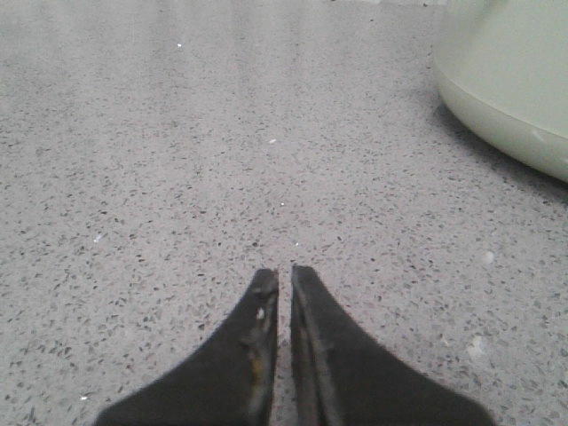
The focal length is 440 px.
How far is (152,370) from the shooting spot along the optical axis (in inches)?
5.64

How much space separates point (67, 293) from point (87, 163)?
9.4 cm

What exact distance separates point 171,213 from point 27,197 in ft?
0.238

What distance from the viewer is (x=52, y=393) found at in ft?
0.447

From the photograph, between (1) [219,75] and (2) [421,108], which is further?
(1) [219,75]

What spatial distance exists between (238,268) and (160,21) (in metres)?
0.386

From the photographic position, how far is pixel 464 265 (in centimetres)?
18.4

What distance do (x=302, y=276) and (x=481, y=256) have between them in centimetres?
11.5

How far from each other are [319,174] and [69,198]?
4.95 inches

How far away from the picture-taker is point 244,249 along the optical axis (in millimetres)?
188

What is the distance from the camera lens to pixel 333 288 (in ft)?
0.567

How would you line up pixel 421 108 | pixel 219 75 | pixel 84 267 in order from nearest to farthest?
pixel 84 267
pixel 421 108
pixel 219 75

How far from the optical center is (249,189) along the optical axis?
0.223m

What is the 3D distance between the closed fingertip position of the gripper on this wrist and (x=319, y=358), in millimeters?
48

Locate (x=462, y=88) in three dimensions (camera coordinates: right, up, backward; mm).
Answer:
(102, 61, -251)

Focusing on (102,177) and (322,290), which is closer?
(322,290)

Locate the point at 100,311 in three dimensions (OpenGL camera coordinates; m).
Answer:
(-0.067, -0.042, -0.161)

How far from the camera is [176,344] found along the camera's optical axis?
0.151 m

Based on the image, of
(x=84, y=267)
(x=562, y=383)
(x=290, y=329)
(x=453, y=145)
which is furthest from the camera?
(x=453, y=145)

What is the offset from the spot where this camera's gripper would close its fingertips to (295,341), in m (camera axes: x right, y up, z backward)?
(0.003, -0.002, 0.011)

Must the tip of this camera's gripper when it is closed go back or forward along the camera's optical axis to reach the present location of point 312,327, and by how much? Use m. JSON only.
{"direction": "back", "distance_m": 0.036}

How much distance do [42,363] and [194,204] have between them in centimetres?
9.2

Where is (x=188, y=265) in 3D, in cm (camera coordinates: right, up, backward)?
(-3.9, -2.9, -18.0)

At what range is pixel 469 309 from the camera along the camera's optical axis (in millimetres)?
170

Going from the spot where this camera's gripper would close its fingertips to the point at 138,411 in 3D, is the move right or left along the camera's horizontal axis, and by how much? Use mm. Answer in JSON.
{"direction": "left", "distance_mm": 17}

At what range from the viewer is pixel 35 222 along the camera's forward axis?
19.9 centimetres

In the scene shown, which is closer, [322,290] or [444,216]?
[322,290]
